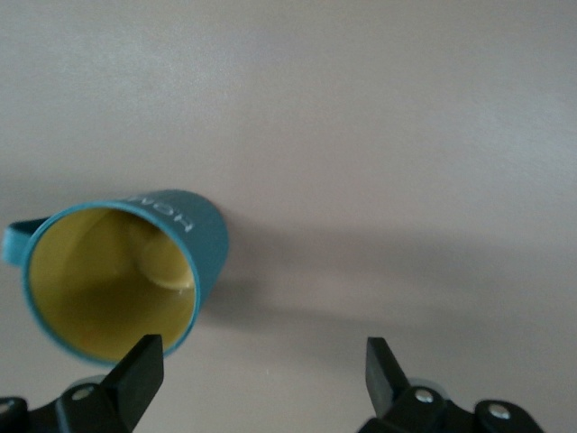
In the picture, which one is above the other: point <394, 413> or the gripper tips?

The gripper tips.

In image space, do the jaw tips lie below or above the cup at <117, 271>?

Below.

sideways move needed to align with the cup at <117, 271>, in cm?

Left: 10.8 cm.

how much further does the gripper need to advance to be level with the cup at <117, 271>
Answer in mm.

80 mm.

